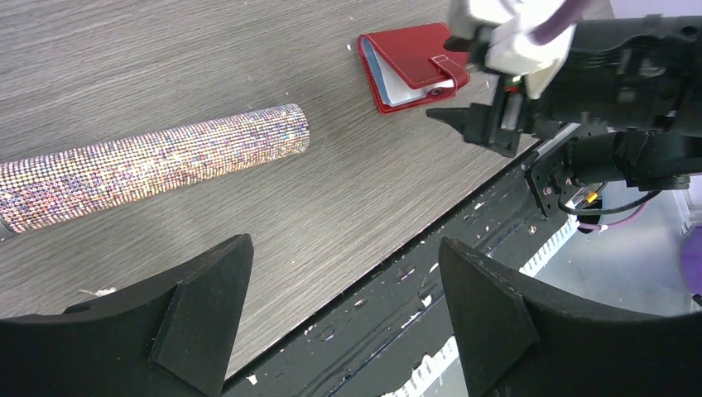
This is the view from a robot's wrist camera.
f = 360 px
Pulling the glittery microphone to centre it in the picture: is the leading edge its right or left side?

Right

If air were blown at the glittery microphone from the outside inward toward the photo's middle, which way would the glittery microphone be pushed, left or right?

Right

